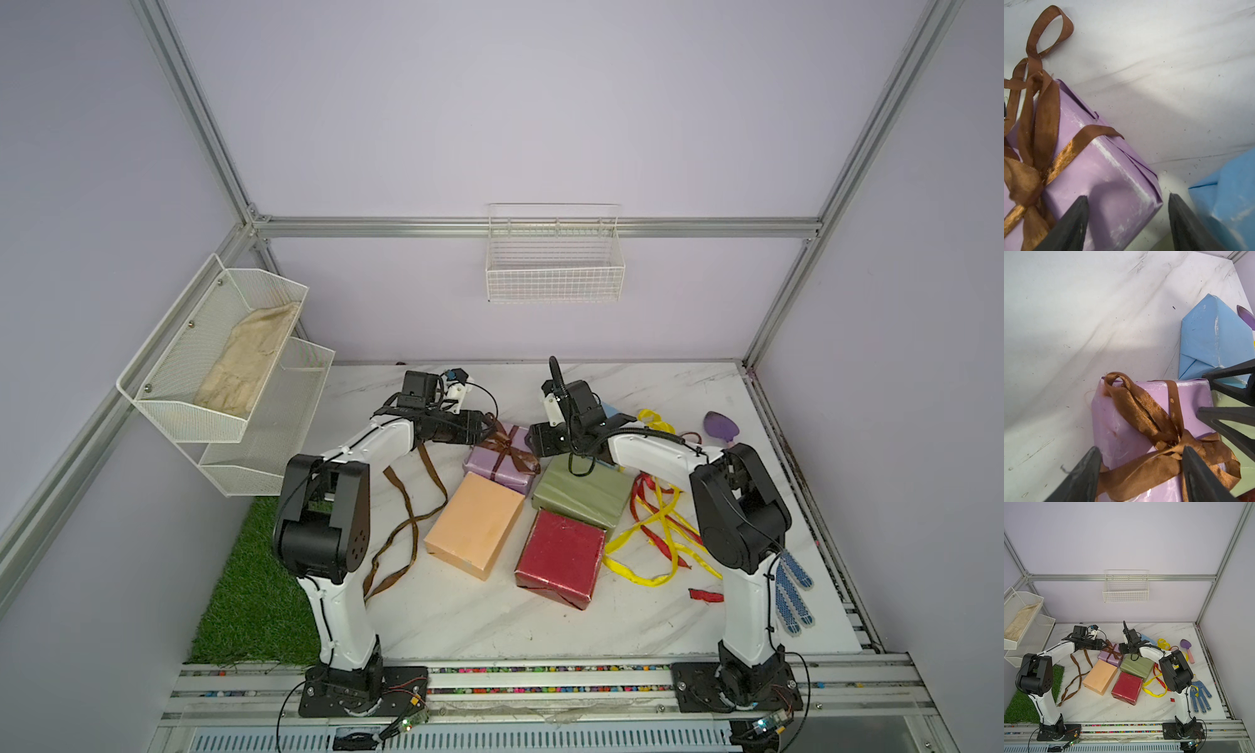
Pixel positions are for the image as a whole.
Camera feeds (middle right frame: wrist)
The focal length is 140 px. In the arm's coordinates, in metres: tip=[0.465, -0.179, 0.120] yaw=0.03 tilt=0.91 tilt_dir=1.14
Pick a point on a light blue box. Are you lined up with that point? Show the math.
Light blue box: pixel (1214, 338)
Going straight down, the gripper lands at: (1132, 450)
Error right in the image ~ 0.137 m
Error up in the image ~ 0.137 m
Image right, in the arm's axes = (cos(yaw), sin(yaw)) = (cos(0.03), sin(0.03)) = (1.000, 0.030)
Image up, in the arm's axes = (-sin(yaw), cos(yaw)) = (-0.030, 1.000)
Move = error right * image right + error up * image up = 0.137 * (1.000, 0.030) + 0.137 * (-0.030, 1.000) = (0.133, 0.141) m
New position = tip + move = (0.465, -0.179) + (0.133, 0.141) = (0.598, -0.038) m
Length of the move = sqrt(0.133**2 + 0.141**2) = 0.194 m
Lined up (within 0.02 m)? 0.194 >= 0.02, so no
